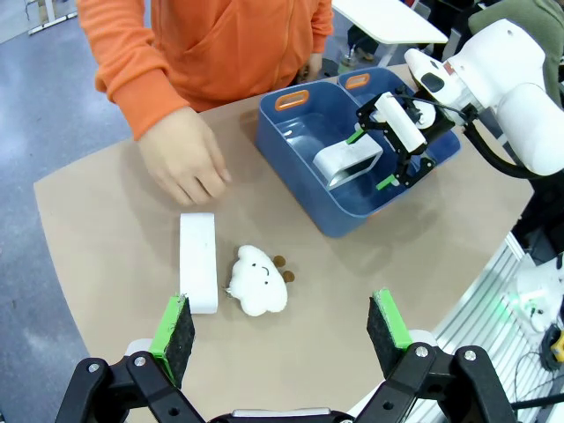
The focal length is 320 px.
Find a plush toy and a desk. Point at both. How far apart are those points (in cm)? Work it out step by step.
Plush toy: pixel (258, 283), depth ≈ 43.6 cm
Desk: pixel (107, 228), depth ≈ 46.0 cm
Gap in the image plane ≈ 25.8 cm
Depth gap = 46.0 - 43.6 = 2.4 cm
Total distance = sqrt(gap in the image plane^2 + depth gap^2) = sqrt(25.8^2 + 2.4^2) = 25.9 cm
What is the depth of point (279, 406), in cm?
39.8
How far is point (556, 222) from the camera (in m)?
1.823
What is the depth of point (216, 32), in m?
0.519
